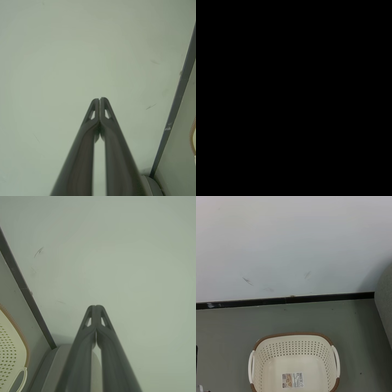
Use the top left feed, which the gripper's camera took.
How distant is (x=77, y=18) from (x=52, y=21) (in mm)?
82

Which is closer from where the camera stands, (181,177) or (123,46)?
(123,46)

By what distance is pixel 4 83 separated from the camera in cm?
51.0

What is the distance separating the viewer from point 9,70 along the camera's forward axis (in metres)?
0.486

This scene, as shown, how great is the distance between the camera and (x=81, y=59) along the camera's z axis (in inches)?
20.83

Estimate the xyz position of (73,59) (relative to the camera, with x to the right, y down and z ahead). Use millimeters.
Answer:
(-94, -151, 522)

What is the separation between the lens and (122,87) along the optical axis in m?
0.651

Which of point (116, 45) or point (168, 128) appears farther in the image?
point (168, 128)

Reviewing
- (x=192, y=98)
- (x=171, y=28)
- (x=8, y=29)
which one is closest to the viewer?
(x=8, y=29)

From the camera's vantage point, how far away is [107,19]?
1.498ft

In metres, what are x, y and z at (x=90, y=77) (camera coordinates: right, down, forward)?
(-0.030, -0.088, 0.574)

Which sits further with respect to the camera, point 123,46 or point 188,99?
point 188,99

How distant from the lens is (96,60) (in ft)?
1.786

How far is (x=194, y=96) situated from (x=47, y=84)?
25.96 inches

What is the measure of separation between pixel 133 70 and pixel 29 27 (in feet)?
1.436

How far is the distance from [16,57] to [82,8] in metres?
0.285

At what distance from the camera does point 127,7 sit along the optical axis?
0.442 meters

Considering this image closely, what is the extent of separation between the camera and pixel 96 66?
559 millimetres

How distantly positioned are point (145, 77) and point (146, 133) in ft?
1.207

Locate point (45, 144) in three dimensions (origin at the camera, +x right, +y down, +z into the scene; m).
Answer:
(-0.280, 0.247, 0.704)

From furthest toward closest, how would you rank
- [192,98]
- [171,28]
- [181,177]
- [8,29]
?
[181,177] > [192,98] > [171,28] > [8,29]

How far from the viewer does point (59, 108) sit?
0.614 metres

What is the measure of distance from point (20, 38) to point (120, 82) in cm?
43.9
